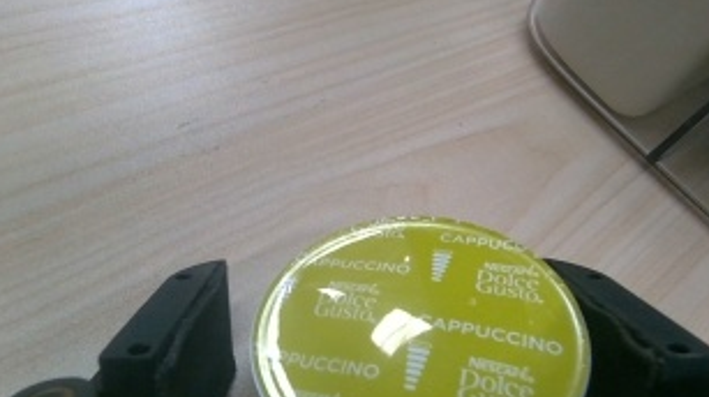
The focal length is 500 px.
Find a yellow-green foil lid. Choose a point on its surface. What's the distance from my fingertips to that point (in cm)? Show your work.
Where the fingertips would meet: pixel (375, 296), depth ≈ 11.4 cm
Yellow-green foil lid: pixel (423, 349), depth ≈ 6.6 cm
Ahead = object depth - fingertip depth = 6.6 - 11.4 = -4.8 cm
Right of the fingertips ≈ 0.2 cm
Down from the fingertips ≈ 0.4 cm
Distance = √(ahead² + right² + down²) = √((-4.8)² + 0.2² + 0.4²) = 4.8 cm
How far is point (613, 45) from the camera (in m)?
0.16
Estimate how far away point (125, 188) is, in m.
0.12
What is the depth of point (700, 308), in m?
0.14
